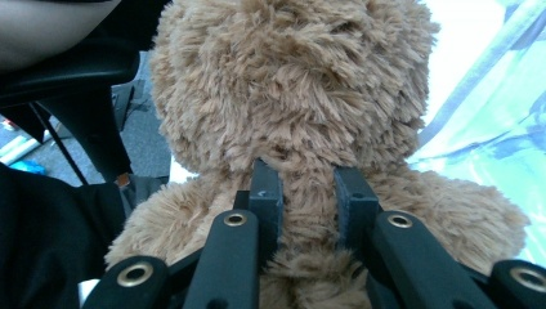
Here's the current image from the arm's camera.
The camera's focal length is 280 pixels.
Along the optical axis, the spot at pixel (519, 174) is offset behind the spot at pixel (289, 50) by 18.0 cm.
As far as I can tell, the spot at pixel (198, 219) is 11.2 cm from the camera.
In this image, the depth of the spot at pixel (188, 160) is roughly 12.2 cm.
